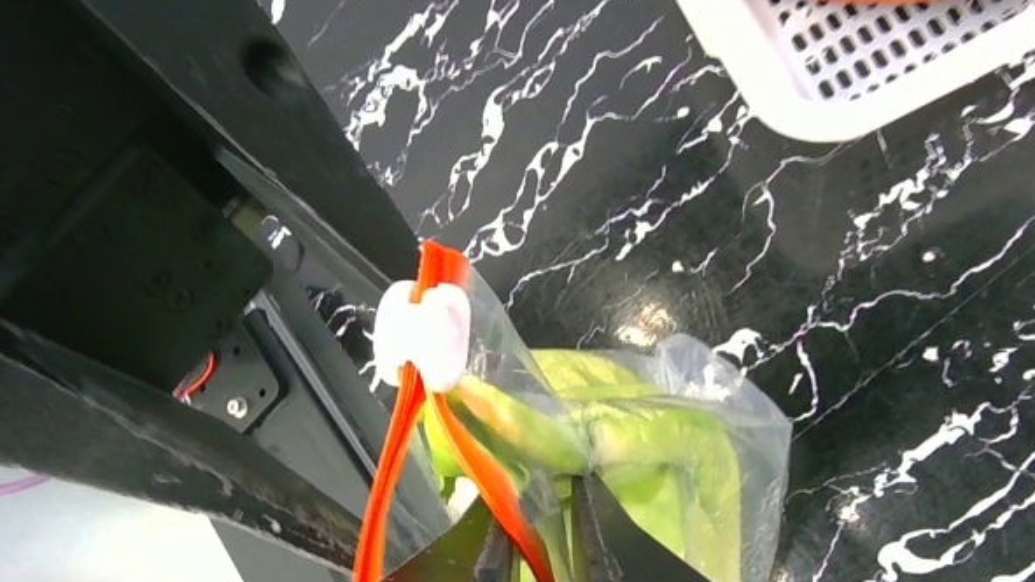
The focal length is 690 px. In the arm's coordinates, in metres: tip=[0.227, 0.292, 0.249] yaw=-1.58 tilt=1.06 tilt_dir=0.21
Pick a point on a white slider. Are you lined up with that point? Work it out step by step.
White slider: pixel (424, 333)
Spot straight below the gripper: (545, 482)
Error right in the picture ≈ -0.002 m
Error up in the picture ≈ 0.023 m
Picture right, in the arm's axes = (cos(yaw), sin(yaw)) = (cos(-1.58), sin(-1.58)) = (-0.009, -1.000)
Picture up, in the arm's axes = (-sin(yaw), cos(yaw)) = (1.000, -0.009)
Move = error right × picture right + error up × picture up = -0.002 × (-0.009, -1.000) + 0.023 × (1.000, -0.009) = (0.023, 0.002) m
Target = tip + move = (0.227, 0.292) + (0.023, 0.002) = (0.250, 0.294) m
Distance to move = √(0.023² + 0.002²) = 0.023 m
Lined up (within 0.02 m)? 0.023 ≥ 0.02, so no
